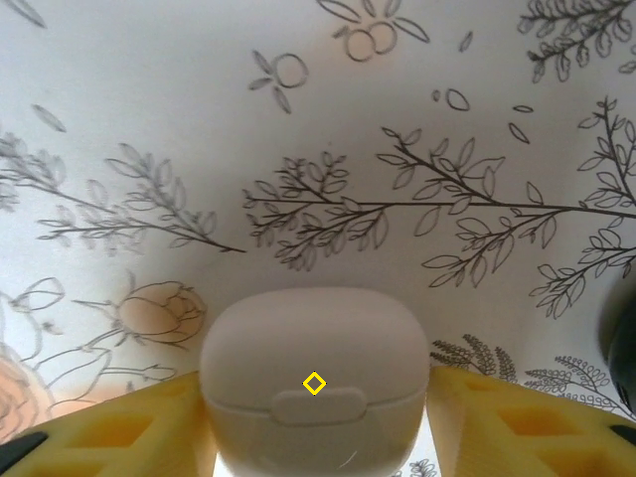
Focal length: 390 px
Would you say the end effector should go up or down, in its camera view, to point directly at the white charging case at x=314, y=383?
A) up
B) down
A
